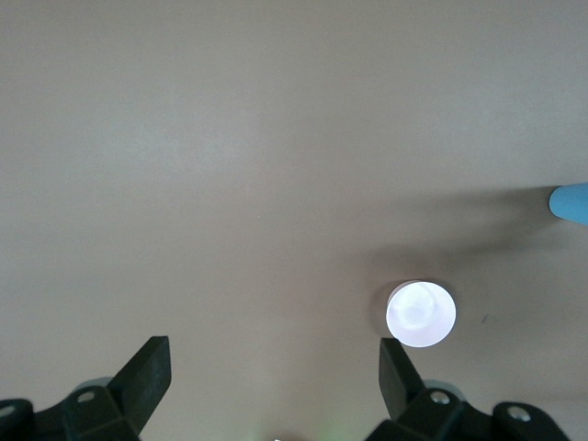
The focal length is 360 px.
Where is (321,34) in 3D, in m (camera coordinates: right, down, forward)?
(0.040, -0.312, 0.581)

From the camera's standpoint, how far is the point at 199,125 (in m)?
0.61

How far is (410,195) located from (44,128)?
0.65 meters

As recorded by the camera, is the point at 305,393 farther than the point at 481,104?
Yes

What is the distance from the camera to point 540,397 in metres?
0.68

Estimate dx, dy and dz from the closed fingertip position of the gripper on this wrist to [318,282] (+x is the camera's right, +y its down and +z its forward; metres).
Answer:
(0.050, 0.044, 0.487)

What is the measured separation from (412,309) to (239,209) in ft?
1.18

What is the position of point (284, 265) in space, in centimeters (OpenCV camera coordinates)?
(-2.3, 7.4, 64.8)

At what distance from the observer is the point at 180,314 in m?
0.67

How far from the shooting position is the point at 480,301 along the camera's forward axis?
2.128 feet

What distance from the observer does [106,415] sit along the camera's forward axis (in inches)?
3.82

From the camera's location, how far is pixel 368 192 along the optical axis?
622 millimetres

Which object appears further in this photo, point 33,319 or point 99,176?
point 33,319

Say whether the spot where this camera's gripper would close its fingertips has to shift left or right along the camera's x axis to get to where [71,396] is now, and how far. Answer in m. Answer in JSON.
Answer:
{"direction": "left", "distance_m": 0.056}

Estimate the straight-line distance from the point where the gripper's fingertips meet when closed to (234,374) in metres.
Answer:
0.58

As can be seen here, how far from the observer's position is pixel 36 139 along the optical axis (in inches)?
24.54

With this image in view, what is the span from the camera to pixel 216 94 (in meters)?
0.60

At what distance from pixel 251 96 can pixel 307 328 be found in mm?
427

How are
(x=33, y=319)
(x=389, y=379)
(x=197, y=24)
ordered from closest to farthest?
(x=389, y=379), (x=197, y=24), (x=33, y=319)

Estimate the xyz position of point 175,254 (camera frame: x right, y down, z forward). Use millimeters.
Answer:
(-221, 56, 651)

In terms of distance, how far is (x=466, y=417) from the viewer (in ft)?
0.33

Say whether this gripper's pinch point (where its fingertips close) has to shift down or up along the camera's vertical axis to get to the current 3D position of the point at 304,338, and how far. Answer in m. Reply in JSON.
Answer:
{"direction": "down", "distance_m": 0.153}

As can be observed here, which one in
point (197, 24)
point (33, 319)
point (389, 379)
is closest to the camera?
point (389, 379)

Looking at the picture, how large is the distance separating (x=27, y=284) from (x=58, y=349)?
14.0 cm

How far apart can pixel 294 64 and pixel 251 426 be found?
68.4 cm

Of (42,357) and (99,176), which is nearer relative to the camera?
(99,176)

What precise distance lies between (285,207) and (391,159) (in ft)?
0.66
